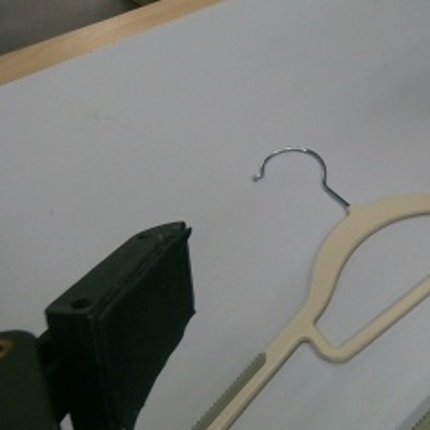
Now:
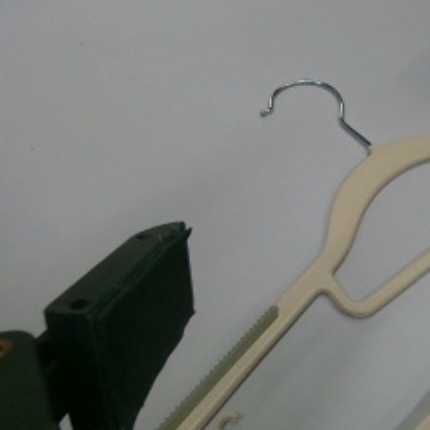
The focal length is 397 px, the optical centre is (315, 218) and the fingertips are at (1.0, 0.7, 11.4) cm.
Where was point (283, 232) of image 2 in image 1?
[271, 285]
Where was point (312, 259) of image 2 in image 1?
[296, 310]
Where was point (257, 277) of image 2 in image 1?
[247, 327]
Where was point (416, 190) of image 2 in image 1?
[389, 245]
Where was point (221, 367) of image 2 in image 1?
[215, 408]
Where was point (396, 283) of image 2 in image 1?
[370, 330]
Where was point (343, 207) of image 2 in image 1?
[324, 263]
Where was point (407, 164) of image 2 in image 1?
[382, 222]
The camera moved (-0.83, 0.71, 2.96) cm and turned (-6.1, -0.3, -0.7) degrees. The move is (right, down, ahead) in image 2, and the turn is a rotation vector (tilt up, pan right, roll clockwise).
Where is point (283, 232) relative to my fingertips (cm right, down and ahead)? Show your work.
In image 1: (271, 285)
Lens distortion: small
With the camera's turn undone = (271, 285) rotated by (6.1, 0.3, 0.7) degrees = (273, 242)
Disparity in x = 273 − 283 = -10 px
Pixels from centre = 273 − 315 = -42 px
Depth = (focal length × move right − pixels from centre × move ahead) ÷ disparity = (397 × (-0.83) − (-42) × 2.96) ÷ (-10) = (-329.51 − (-124.32)) ÷ (-10) = -205.19 ÷ (-10) = 20.5 cm
Right of the camera = (x − centre x) × depth ÷ focal length = (283 − 315) × 20.5 ÷ 397 = -1.7 cm
Down from the camera = (y − centre y) × depth ÷ focal length = (232 − 218) × 20.5 ÷ 397 = 0.7 cm
From the fingertips = (right, down, depth) − fingertips = (-1.7, 0.7, 20.5) − (1.0, 0.7, 11.4) = (-2.7, 0.0, 9.1) cm
If I closed now, would that point be between the fingertips? no
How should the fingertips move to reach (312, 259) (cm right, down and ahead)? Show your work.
In image 1: (296, 310)
Lens distortion: small
With the camera's turn undone = (296, 310) rotated by (6.1, 0.3, 0.7) degrees = (298, 266)
Disparity in x = 298 − 312 = -14 px
Pixels from centre = 298 − 315 = -17 px
Depth = (focal length × move right − pixels from centre × move ahead) ÷ disparity = (397 × (-0.83) − (-17) × 2.96) ÷ (-14) = (-329.51 − (-50.32)) ÷ (-14) = -279.19 ÷ (-14) = 19.9 cm
Right of the camera = (x − centre x) × depth ÷ focal length = (312 − 315) × 19.9 ÷ 397 = -0.2 cm
Down from the camera = (y − centre y) × depth ÷ focal length = (259 − 218) × 19.9 ÷ 397 = 2.1 cm
From the fingertips = (right, down, depth) − fingertips = (-0.2, 2.1, 19.9) − (1.0, 0.7, 11.4) = (-1.2, 1.4, 8.5) cm
If I closed now, would that point be between the fingertips? no
